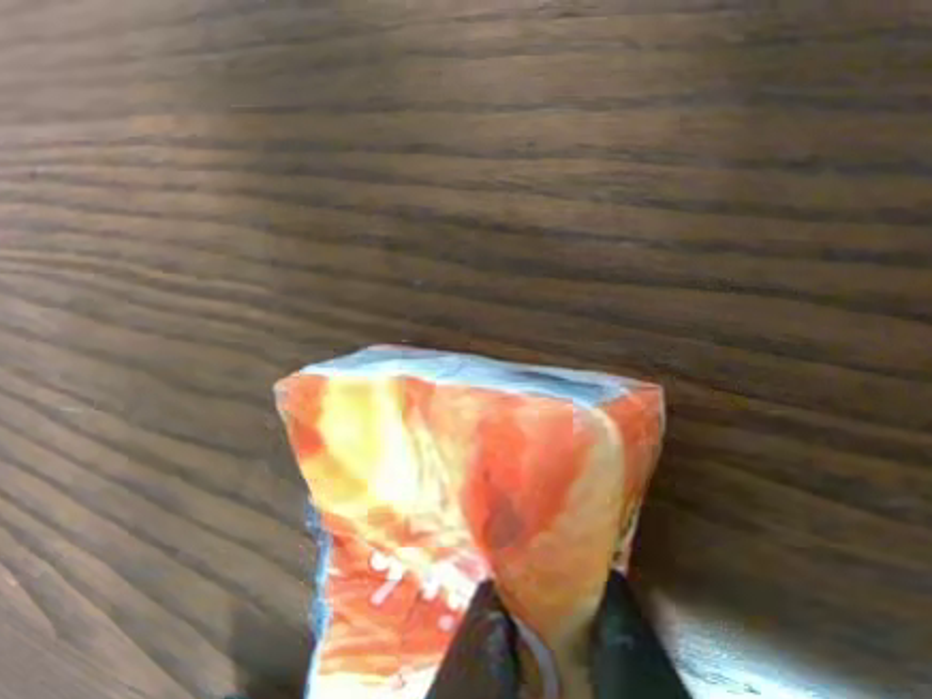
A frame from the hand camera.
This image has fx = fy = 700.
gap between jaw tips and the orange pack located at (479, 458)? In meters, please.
About 0.028 meters.
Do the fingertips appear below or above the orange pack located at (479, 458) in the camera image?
Below.
